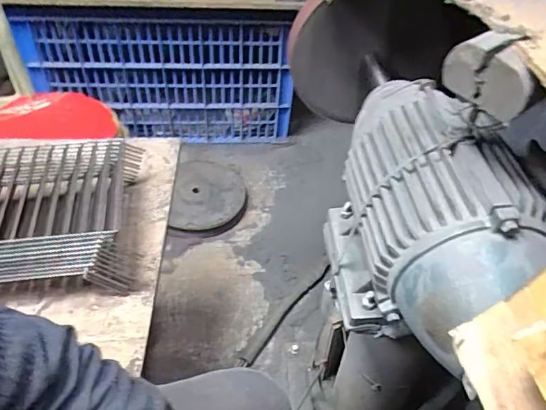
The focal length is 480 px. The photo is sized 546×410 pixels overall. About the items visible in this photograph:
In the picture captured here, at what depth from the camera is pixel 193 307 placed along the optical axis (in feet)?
3.94

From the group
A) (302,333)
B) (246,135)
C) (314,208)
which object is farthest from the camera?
(246,135)

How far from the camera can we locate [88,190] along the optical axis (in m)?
0.73

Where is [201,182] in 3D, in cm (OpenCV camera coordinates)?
(-22.0, -7.0, 147.0)

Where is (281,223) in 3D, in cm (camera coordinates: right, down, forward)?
(2.6, 5.6, 142.8)

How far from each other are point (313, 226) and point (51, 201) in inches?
31.08

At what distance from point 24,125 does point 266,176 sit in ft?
2.33

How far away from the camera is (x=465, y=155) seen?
526mm

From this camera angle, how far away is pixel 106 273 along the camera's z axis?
593 mm

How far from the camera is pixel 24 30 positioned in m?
1.36

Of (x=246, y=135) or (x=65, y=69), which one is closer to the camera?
(x=65, y=69)

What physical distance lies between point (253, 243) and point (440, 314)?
92.6cm

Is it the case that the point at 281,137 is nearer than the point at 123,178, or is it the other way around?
the point at 123,178

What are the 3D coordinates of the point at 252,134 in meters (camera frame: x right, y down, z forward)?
(-0.074, -0.251, 1.710)

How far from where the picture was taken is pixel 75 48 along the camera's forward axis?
139.7cm

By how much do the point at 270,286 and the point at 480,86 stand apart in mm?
888

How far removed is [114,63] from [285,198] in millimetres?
660

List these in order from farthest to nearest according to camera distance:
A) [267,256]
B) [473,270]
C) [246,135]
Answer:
[246,135]
[267,256]
[473,270]

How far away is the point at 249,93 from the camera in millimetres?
1582

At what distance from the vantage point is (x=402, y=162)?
0.54m

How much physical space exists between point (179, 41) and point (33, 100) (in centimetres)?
47.7

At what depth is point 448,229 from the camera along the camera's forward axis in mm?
471

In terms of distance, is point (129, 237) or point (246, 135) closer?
point (129, 237)
